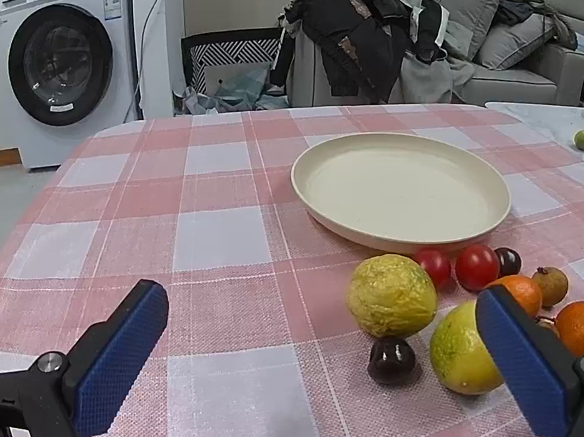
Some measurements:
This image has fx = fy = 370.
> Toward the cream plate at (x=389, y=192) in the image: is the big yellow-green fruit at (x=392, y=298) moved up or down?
Up.
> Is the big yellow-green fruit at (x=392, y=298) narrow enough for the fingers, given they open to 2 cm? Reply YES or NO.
NO.
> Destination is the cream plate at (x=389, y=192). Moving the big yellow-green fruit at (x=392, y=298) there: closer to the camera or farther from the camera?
Farther.
